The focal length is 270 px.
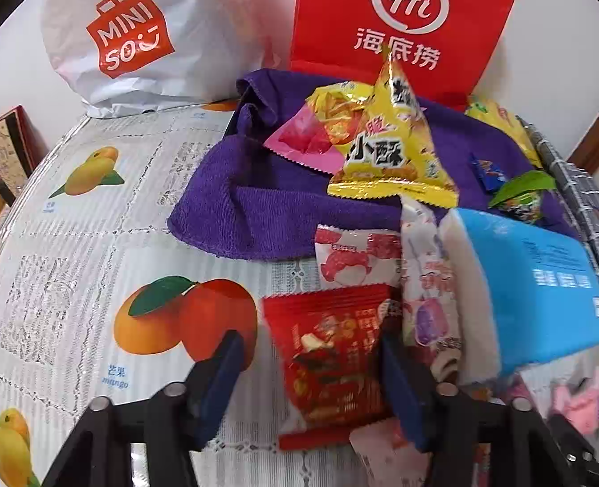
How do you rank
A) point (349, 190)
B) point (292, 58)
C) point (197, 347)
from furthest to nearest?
point (292, 58), point (349, 190), point (197, 347)

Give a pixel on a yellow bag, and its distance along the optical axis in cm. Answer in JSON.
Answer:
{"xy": [391, 148], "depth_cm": 12.5}

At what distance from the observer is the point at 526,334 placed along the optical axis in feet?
0.27

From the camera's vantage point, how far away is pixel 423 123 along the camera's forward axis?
126mm

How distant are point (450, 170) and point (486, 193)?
43 millimetres

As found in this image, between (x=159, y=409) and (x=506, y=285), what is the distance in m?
0.14

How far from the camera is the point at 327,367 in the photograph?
9.9 centimetres

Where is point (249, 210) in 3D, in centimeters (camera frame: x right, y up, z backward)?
(-2.5, 1.7, -13.5)

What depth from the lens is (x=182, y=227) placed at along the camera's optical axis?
139mm

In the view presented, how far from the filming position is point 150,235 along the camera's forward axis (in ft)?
0.52

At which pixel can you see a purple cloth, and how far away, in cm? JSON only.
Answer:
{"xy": [262, 206], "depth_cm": 13.5}

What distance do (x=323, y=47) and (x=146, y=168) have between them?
21.7cm

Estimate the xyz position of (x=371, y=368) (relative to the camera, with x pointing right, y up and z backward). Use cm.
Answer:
(2.9, -5.0, -9.9)

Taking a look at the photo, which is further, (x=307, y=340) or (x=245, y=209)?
(x=245, y=209)

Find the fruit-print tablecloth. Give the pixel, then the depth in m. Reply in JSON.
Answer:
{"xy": [92, 242], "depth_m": 0.152}

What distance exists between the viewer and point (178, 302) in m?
0.14

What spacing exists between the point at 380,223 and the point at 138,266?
0.14m

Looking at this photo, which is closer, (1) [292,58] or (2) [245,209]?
(2) [245,209]

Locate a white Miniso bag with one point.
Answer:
(137, 32)

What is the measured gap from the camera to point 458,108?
27.7cm

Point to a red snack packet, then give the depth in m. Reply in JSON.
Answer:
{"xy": [333, 358], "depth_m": 0.100}

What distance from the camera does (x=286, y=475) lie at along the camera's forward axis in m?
0.09
